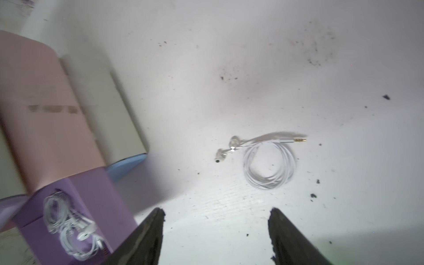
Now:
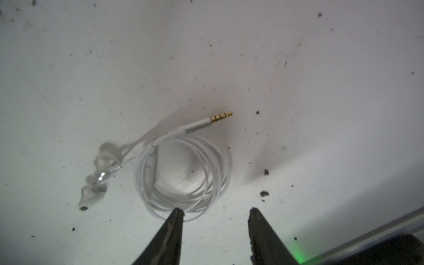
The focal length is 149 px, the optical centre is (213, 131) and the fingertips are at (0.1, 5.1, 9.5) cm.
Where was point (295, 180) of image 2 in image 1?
[337, 194]
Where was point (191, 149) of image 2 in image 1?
[277, 152]
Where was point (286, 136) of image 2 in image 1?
[335, 163]
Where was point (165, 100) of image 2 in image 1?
[273, 124]
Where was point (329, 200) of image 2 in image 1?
[361, 221]
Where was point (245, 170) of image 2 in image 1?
[304, 175]
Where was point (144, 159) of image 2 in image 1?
[252, 148]
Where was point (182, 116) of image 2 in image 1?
[277, 134]
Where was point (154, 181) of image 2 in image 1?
[250, 163]
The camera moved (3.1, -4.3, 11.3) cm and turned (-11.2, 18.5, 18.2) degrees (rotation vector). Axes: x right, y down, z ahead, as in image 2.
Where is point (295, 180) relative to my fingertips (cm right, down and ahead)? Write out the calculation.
Same point in image 1: (337, 194)
Lens distortion: small
With the camera's turn undone = (337, 194) rotated by (11.2, -18.5, -18.2) degrees = (275, 128)
Disparity in y = 128 − 180 = -52 px
Pixels from centre = 128 − 131 = -3 px
Depth = (focal length × move down − pixels from centre × move ahead) / disparity = (149 × (-4.3) − (-3) × 11.3) / (-52) = (-640.7 − (-33.9)) / (-52) = -606.8 / (-52) = 11.7 cm
Right of the camera ≈ 6.4 cm
Down from the camera ≈ 3.6 cm
From the fingertips = (right, down, depth) − fingertips = (6.4, 3.6, 11.7) − (0.1, 5.1, 9.5) = (6.3, -1.5, 2.2) cm
Would closing now pinch that exact spot? no
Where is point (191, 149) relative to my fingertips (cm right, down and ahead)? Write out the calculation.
Same point in image 1: (277, 152)
Lens distortion: small
With the camera's turn undone = (277, 152) rotated by (11.2, -18.5, -18.2) degrees = (225, 110)
Disparity in y = 110 − 149 = -39 px
Pixels from centre = 110 − 131 = -21 px
Depth = (focal length × move down − pixels from centre × move ahead) / disparity = (149 × (-4.3) − (-21) × 11.3) / (-39) = (-640.7 − (-237.3)) / (-39) = -403.4 / (-39) = 10.3 cm
Right of the camera = (x − centre x) × depth / focal length = (191 − 213) × 10.3 / 149 = -1.5 cm
Down from the camera = (y − centre y) × depth / focal length = (149 − 131) × 10.3 / 149 = 1.2 cm
From the fingertips = (right, down, depth) − fingertips = (-1.5, 1.2, 10.3) − (0.1, 5.1, 9.5) = (-1.6, -3.9, 0.8) cm
Would closing now pinch that exact spot? no
